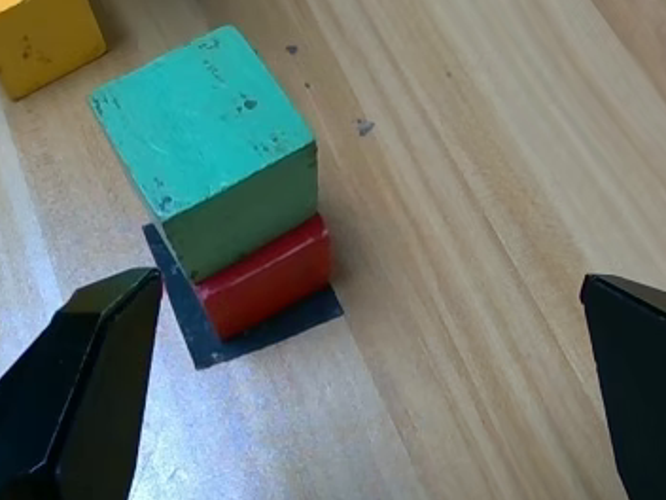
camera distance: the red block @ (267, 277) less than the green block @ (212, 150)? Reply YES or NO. NO
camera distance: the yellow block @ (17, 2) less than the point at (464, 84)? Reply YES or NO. YES
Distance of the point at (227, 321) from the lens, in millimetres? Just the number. 221
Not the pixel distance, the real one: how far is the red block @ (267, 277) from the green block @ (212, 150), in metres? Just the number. 0.048
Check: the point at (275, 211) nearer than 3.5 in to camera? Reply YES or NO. NO
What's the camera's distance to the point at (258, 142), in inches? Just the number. 7.0
